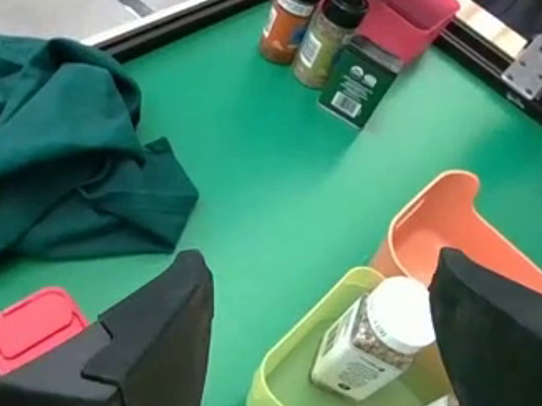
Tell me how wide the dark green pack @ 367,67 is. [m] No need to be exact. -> Approx. 0.06 m.
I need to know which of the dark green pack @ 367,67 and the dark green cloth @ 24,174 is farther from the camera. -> The dark green pack.
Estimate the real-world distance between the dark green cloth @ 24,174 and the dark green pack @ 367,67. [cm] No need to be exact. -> Approx. 34 cm.
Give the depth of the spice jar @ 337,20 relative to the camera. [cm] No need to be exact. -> Approx. 55 cm.
